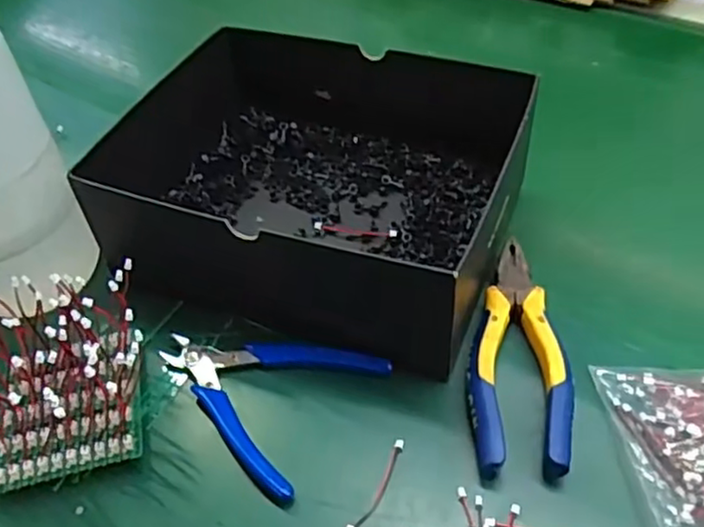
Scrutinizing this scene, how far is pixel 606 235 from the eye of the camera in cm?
95.6

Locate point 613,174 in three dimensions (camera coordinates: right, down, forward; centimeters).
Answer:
(35.7, -12.2, 93.4)

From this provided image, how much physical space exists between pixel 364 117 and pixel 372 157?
30 millimetres

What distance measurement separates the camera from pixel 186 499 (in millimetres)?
356

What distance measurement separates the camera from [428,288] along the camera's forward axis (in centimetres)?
39.6

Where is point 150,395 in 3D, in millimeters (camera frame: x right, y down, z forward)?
(-120, 79, 408)

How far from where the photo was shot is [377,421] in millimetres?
380

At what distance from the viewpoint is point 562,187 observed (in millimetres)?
973

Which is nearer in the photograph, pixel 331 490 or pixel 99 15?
pixel 331 490

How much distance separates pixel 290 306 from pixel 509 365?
0.462 feet

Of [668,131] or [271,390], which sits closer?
[271,390]

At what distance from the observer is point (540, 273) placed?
1017 millimetres

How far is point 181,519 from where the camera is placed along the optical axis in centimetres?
34.9

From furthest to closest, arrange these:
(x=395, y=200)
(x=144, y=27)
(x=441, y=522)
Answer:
1. (x=144, y=27)
2. (x=395, y=200)
3. (x=441, y=522)

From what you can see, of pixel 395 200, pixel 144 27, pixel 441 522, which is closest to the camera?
pixel 441 522

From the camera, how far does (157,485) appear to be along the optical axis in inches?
14.24

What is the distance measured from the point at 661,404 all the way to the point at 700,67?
2.045 ft

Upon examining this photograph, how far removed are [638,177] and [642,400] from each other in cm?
62.2

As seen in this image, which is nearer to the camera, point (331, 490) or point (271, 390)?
point (331, 490)

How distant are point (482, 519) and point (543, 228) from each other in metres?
0.724

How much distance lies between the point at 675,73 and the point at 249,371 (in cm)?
71.4

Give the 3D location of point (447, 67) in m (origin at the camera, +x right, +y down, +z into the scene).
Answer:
(0.065, -0.134, 0.467)

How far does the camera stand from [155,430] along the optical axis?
38.6 centimetres
